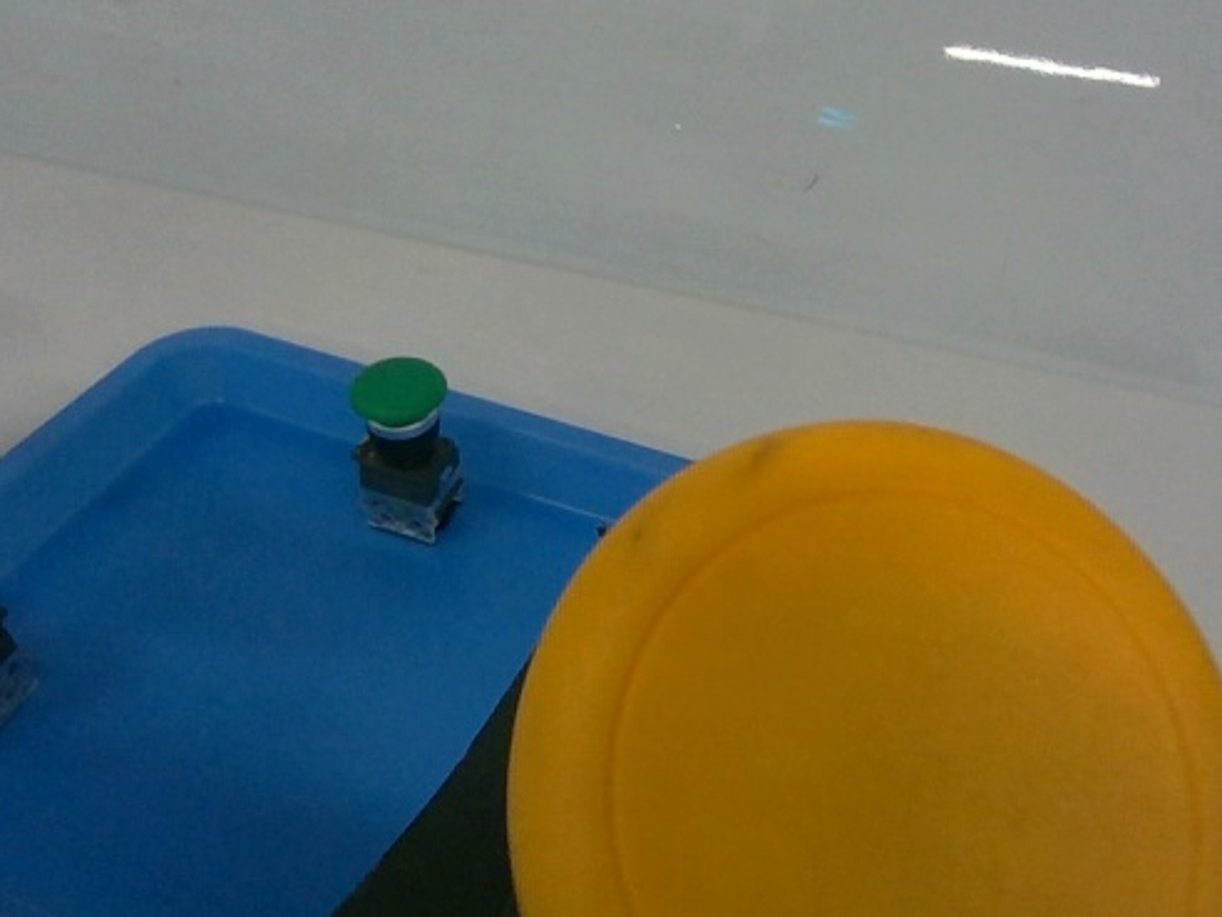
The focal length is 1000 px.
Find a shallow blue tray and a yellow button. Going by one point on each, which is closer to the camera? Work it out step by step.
Shallow blue tray: at (269, 672), depth: about 37.3 cm
Yellow button: at (865, 684), depth: about 6.6 cm
Comparison: 6.6 < 37.3
Answer: yellow button
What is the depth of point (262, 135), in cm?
64.5
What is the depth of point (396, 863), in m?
0.070
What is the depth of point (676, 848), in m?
0.061
